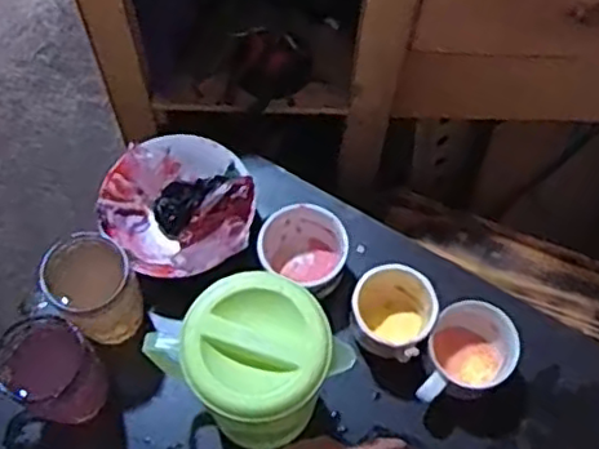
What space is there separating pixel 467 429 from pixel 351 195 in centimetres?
41.5

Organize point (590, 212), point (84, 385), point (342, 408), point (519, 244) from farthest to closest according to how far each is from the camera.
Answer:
1. point (590, 212)
2. point (519, 244)
3. point (342, 408)
4. point (84, 385)

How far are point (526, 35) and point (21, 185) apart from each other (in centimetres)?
119.9

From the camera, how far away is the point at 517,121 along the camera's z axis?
0.970 meters

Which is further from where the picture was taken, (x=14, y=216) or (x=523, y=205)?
(x=14, y=216)

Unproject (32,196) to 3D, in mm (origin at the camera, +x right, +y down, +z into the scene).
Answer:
(-581, -60, 1633)

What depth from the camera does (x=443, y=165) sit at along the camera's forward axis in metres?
1.066

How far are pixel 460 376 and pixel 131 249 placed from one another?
349 mm

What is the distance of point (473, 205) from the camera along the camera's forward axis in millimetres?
1064

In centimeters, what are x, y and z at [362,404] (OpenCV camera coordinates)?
(6.1, 17.5, 73.1)

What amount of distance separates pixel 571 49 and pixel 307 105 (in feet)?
0.982

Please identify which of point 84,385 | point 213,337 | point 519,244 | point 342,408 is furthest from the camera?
point 519,244

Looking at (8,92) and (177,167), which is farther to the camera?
(8,92)

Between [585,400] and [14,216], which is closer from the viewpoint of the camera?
[585,400]

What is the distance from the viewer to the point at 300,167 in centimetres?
109.2

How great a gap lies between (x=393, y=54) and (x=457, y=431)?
0.391 m

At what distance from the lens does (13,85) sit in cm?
172.9

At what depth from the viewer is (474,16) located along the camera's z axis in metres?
0.768

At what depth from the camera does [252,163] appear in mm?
825

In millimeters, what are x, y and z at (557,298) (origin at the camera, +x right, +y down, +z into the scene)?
(295, 85, 869)

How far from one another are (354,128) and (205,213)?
0.889ft

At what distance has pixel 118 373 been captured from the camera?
752 mm

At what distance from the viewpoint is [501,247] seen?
89.9cm
